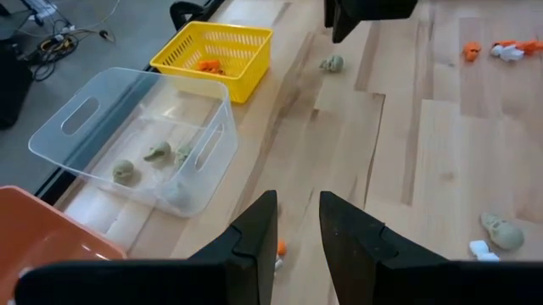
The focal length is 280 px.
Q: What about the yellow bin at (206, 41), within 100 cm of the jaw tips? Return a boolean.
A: True
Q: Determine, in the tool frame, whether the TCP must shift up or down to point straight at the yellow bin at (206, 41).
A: Up
